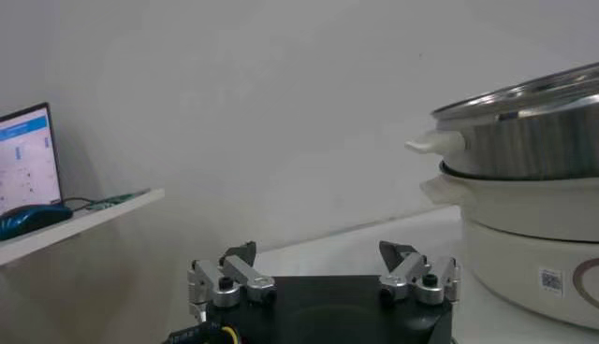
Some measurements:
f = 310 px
**What's the range from the camera to the surface at (426,216) (cm)? Number only.**
63.9

**What's the range from the camera to the surface at (369,166) (cm)? Number only.**
66.7

**What's the range from the camera to the surface at (281,125) (cm)? Number only.**
67.2

**What's the range from the camera to the surface at (578,191) (cm)? Number only.**
24.1

**What's the range from the camera to the surface at (579,128) (cm)? Number only.**
23.0

**What's the range from the camera to the surface at (188,18) (cm)? Number only.**
65.4

**Tell me the distance between the surface at (579,128) and the surface at (531,215). (Unit: cm) Number only.**
8.5

**What's the distance to the surface at (531,215) from the camera position (cm)? Number only.**
27.5

